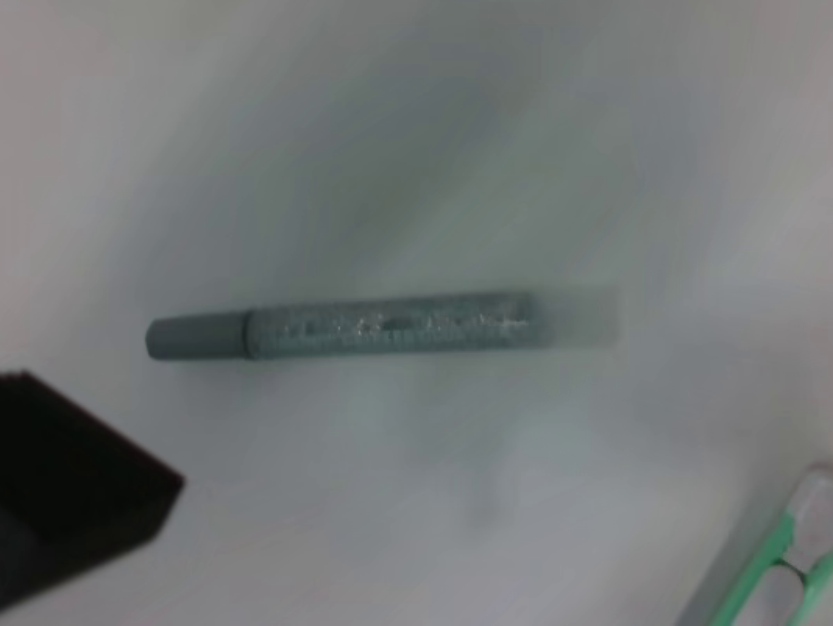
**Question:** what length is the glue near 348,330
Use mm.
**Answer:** 131 mm

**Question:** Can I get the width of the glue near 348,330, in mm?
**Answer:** 14 mm

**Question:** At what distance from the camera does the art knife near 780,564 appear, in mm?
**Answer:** 207 mm

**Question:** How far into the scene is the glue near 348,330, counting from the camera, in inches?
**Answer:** 9.7 in

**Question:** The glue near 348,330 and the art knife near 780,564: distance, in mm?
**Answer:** 115 mm

